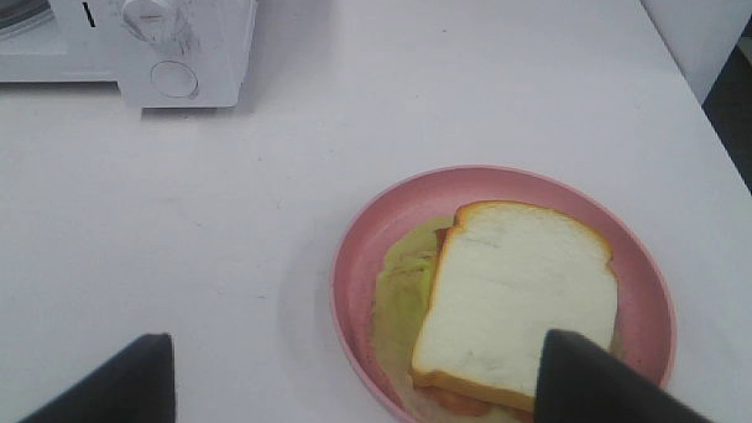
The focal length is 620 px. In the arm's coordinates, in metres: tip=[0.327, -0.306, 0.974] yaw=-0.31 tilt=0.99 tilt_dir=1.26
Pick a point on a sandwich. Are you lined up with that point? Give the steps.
Sandwich: at (517, 297)
Spot straight below the gripper: below the image
Offset right in the image ≈ 0.100 m
Offset up in the image ≈ 0.125 m
Image right, in the arm's axes = (cos(yaw), sin(yaw)) = (cos(-0.31), sin(-0.31)) = (0.952, -0.305)
Image up, in the arm's axes = (-sin(yaw), cos(yaw)) = (0.305, 0.952)
Move = offset right × image right + offset up × image up = 0.100 × (0.952, -0.305) + 0.125 × (0.305, 0.952) = (0.133, 0.088) m
New position = tip + move = (0.327, -0.306) + (0.133, 0.088) = (0.460, -0.218) m
Distance to move = √(0.133² + 0.088²) = 0.159 m
Lined up (within 0.02 m)? 0.159 ≥ 0.02, so no
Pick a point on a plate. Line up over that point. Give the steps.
Plate: at (369, 240)
Spot straight below the gripper: below the image
Offset right in the image ≈ 0.017 m
Offset up in the image ≈ 0.190 m
Image right, in the arm's axes = (cos(yaw), sin(yaw)) = (cos(-0.31), sin(-0.31)) = (0.952, -0.305)
Image up, in the arm's axes = (-sin(yaw), cos(yaw)) = (0.305, 0.952)
Move = offset right × image right + offset up × image up = 0.017 × (0.952, -0.305) + 0.190 × (0.305, 0.952) = (0.074, 0.176) m
New position = tip + move = (0.327, -0.306) + (0.074, 0.176) = (0.401, -0.130) m
Distance to move = √(0.074² + 0.176²) = 0.191 m
Lined up to begin with (within 0.02 m)? 0.191 ≥ 0.02, so no
